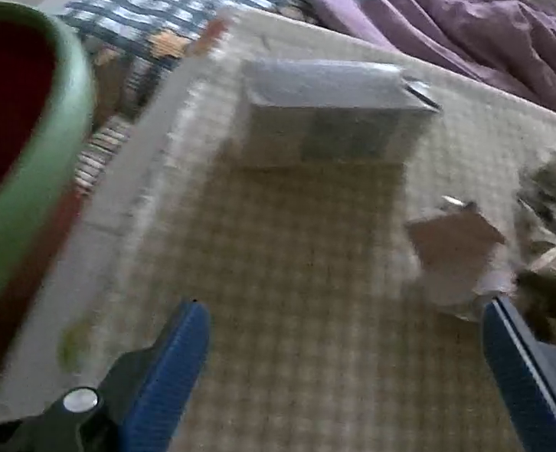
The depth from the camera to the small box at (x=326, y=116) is 23 centimeters.
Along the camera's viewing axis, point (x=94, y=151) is 72 centimeters out.
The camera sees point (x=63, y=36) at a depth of 21 centimeters.
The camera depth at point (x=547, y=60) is 88 centimeters.
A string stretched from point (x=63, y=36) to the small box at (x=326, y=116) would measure 14 centimeters.
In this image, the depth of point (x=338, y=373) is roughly 20 centimeters.
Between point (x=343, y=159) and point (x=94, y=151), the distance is 57 centimeters.
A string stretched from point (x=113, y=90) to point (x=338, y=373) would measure 68 centimeters.
